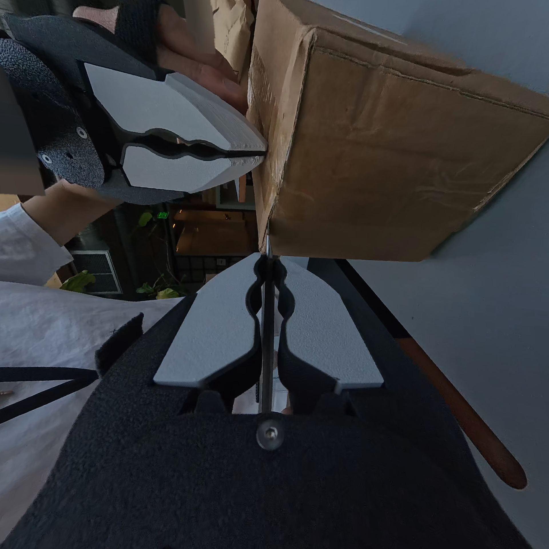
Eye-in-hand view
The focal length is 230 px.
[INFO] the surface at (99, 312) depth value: 13.3 in.
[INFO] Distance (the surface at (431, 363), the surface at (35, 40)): 12.5 in.
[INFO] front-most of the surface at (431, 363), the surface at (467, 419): The surface at (467, 419).
